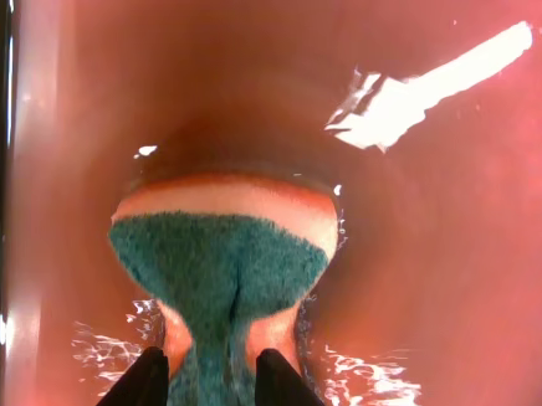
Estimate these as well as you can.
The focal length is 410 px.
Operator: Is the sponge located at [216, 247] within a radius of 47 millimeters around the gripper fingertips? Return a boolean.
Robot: true
